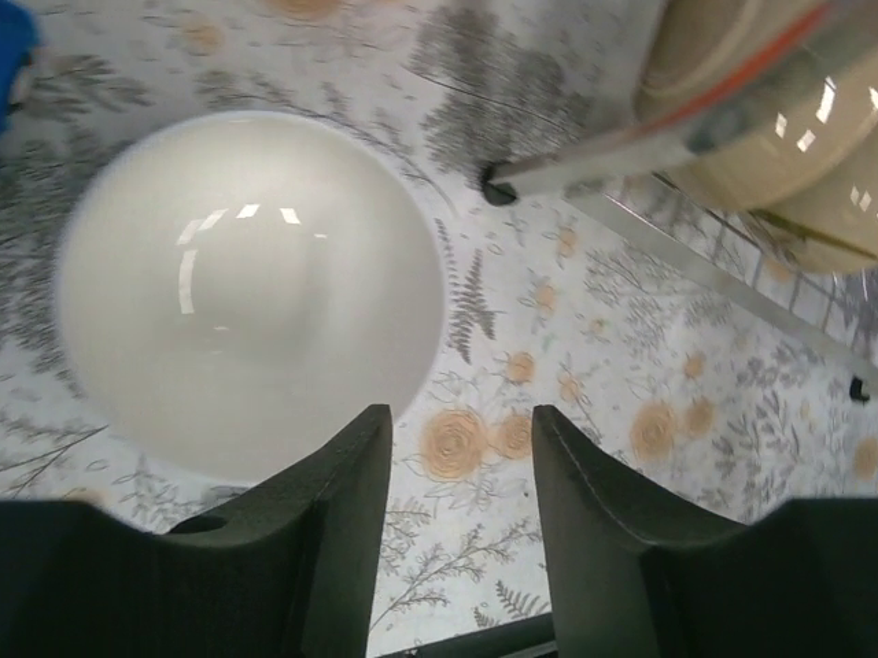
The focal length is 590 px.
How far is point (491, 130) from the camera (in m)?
0.31
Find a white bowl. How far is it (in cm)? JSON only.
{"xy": [254, 295], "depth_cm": 23.2}
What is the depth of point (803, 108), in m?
0.23
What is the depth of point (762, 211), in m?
0.29
